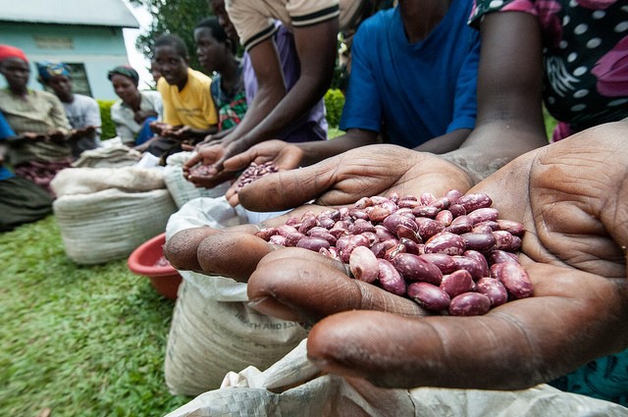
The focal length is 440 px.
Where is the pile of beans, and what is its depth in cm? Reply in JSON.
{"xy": [420, 248], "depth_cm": 15.8}
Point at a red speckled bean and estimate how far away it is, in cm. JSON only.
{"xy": [417, 269], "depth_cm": 13.4}
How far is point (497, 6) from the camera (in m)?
0.221
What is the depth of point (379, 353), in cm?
9.4
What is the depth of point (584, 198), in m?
0.130
